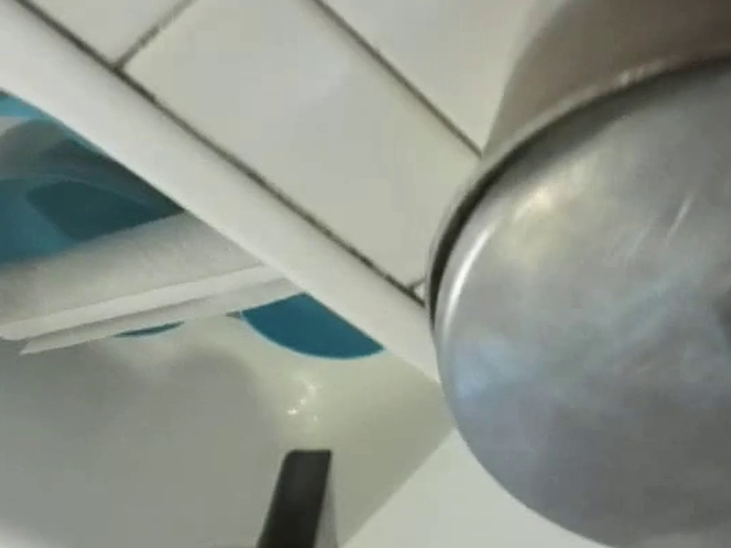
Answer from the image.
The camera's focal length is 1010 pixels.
[request] Which one is less deep in the scene, pixel (x=87, y=506) or pixel (x=618, y=134)? Answer in a sentence.
[reply] The closer one is pixel (x=618, y=134).
[request] Pixel (x=492, y=72) or pixel (x=121, y=282), which one's closer? Tell me briefly.
[reply] Should be pixel (x=492, y=72).
[request] how far away is pixel (x=518, y=142) from the camera in this shot
Use cm. Tell me briefly.
[reply] Depth: 21.6 cm.
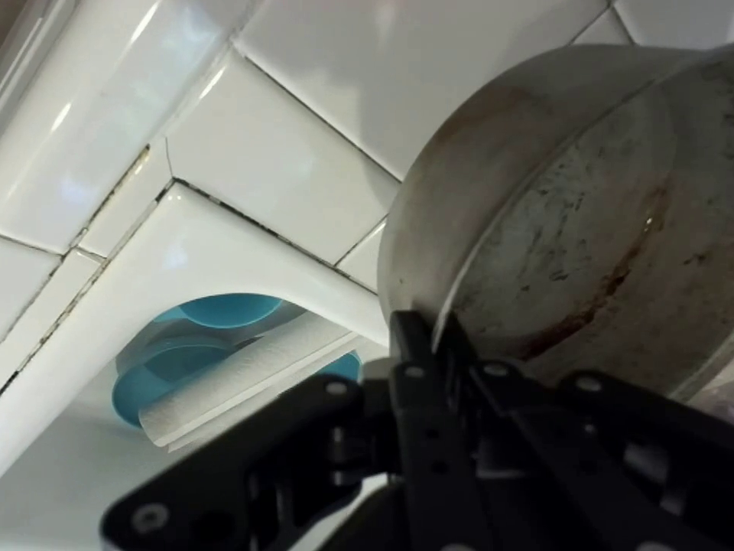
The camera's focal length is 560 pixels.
[request] Which one is less deep in the scene, pixel (x=215, y=412) or pixel (x=417, y=445)? Answer in a sentence.
[reply] The closer one is pixel (x=417, y=445).
[request] Pixel (x=216, y=387) or pixel (x=209, y=30), which one's closer? Tell me briefly.
[reply] Should be pixel (x=209, y=30).
[request] how far away is pixel (x=293, y=155) from the camera in this shot
Use cm. Tell me briefly.
[reply] Depth: 24.3 cm.
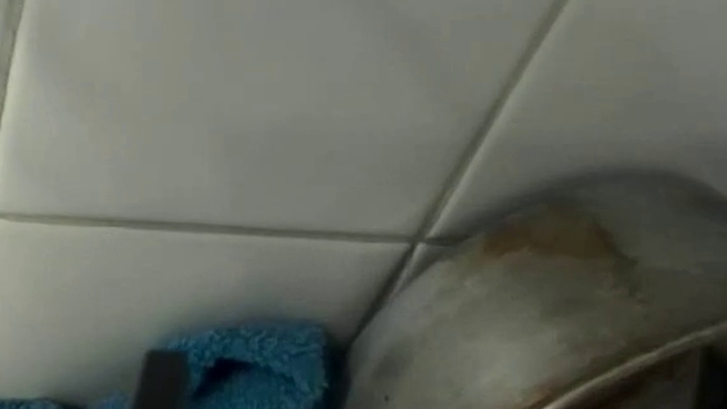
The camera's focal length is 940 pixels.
[request] Which one is less deep in the scene, pixel (x=404, y=145) or pixel (x=701, y=154)? Answer in a sentence.
[reply] The closer one is pixel (x=404, y=145).
[request] Pixel (x=153, y=61) or pixel (x=636, y=238), which one's closer? Tell me briefly.
[reply] Should be pixel (x=153, y=61).
[request] how far away is pixel (x=676, y=241) from the camera in this shot
Use cm. Tell me briefly.
[reply] Depth: 23.2 cm.
